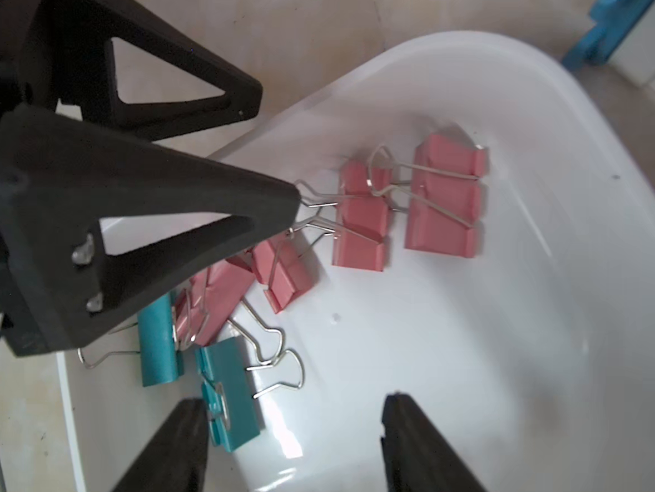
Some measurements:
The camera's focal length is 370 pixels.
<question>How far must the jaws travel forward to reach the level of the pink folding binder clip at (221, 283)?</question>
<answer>11 centimeters</answer>
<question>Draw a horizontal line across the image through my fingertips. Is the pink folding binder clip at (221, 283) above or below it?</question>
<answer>above</answer>
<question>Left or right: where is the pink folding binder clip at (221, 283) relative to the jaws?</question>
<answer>left</answer>
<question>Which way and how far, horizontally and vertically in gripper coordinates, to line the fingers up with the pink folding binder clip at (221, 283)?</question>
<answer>4 centimeters to the left, then 4 centimeters down</answer>
